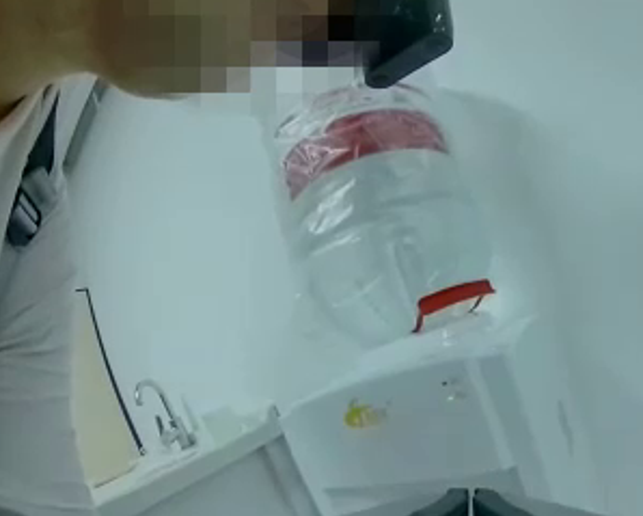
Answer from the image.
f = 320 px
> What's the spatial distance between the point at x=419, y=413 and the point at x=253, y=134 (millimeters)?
827 mm
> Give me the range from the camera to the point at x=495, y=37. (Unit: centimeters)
48.8 cm
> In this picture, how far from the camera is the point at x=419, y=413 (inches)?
9.5 in
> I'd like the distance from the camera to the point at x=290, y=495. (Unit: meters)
0.773 m
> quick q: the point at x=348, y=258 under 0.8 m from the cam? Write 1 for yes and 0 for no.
1
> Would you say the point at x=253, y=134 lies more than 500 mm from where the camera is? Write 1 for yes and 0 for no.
1
